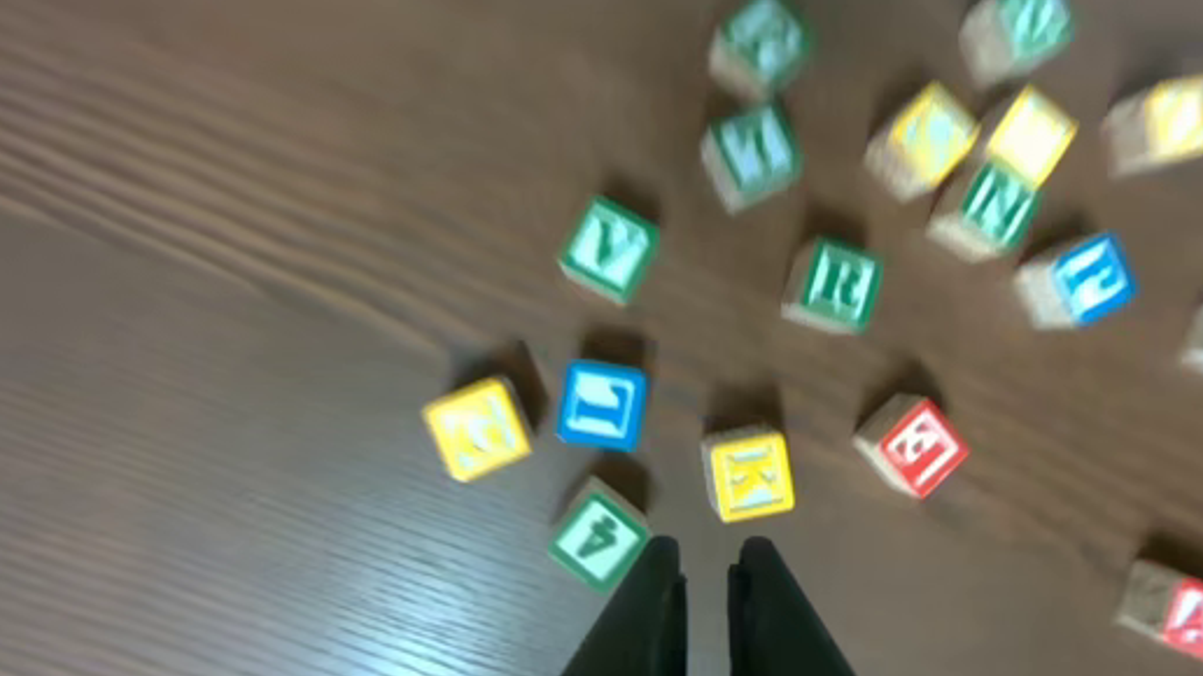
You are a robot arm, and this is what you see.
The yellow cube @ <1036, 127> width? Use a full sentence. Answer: The yellow cube @ <1036, 127> is roughly 32 mm across.
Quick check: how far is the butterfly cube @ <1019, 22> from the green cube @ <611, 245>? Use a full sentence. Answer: Going straight from the butterfly cube @ <1019, 22> to the green cube @ <611, 245> covers 201 mm.
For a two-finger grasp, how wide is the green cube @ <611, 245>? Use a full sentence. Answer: The width of the green cube @ <611, 245> is 31 mm.
